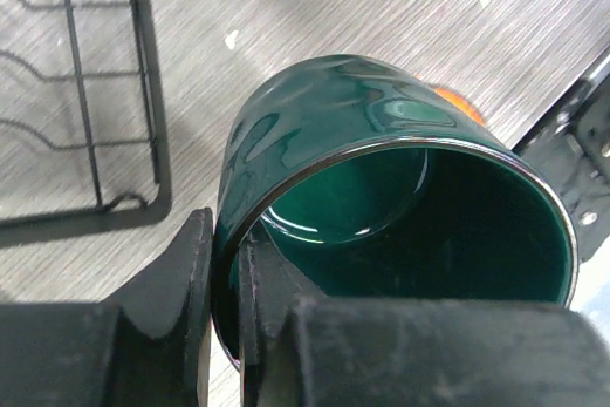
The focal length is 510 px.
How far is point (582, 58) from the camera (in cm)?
37.4
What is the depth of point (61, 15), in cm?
27.5
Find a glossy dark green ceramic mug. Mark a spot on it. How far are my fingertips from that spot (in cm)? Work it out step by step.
Where the fingertips would meet: at (220, 222), depth ~ 14.9 cm
Glossy dark green ceramic mug: at (402, 208), depth ~ 18.9 cm
Ahead = object depth - fingertip depth = 18.9 - 14.9 = 4.0 cm
Right of the fingertips ~ 6.7 cm
Down from the fingertips ~ 0.0 cm
Total distance = sqrt(ahead**2 + right**2 + down**2) = sqrt(4.0**2 + 6.7**2 + 0.0**2) = 7.8 cm
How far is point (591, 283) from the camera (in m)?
0.388
